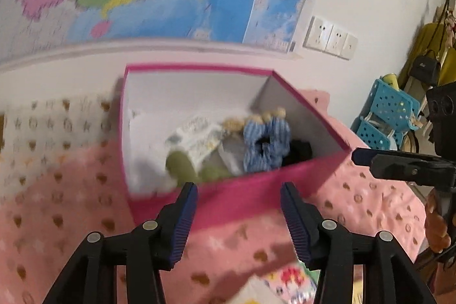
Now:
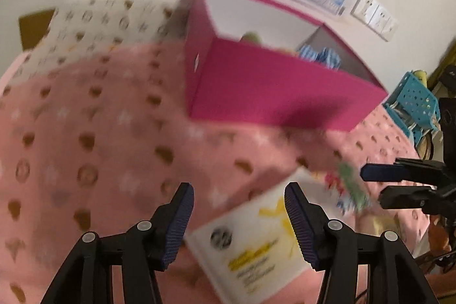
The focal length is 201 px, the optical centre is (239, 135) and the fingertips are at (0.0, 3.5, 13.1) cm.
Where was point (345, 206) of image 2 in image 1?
[305, 295]
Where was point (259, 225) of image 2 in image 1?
out of view
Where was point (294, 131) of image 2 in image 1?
[250, 222]
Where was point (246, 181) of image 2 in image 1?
[205, 292]
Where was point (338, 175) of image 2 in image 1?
[297, 266]
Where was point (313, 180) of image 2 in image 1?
[269, 282]
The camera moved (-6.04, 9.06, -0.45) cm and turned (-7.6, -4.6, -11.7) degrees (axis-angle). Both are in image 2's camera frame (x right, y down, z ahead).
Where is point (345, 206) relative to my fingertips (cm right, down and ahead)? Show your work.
In image 1: (305, 295)
Lens distortion: too large to triangulate
Depth by eye ≈ 18.2 cm
Right of the camera ≈ 11.3 cm
Down from the camera ≈ 7.6 cm
Offset = (right, down, depth) − fingertips = (11.3, 7.6, 18.2) − (0.0, 3.5, 13.1) = (11.3, 4.1, 5.1) cm
Between the fingers? no
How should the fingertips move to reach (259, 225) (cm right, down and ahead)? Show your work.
In image 1: out of view, so can't triangulate
Depth by eye ≈ 14.8 cm
Right of the camera ≈ 1.6 cm
Down from the camera ≈ 7.1 cm
Offset = (right, down, depth) − fingertips = (1.6, 7.1, 14.8) − (0.0, 3.5, 13.1) = (1.6, 3.6, 1.7) cm
Between the fingers? no
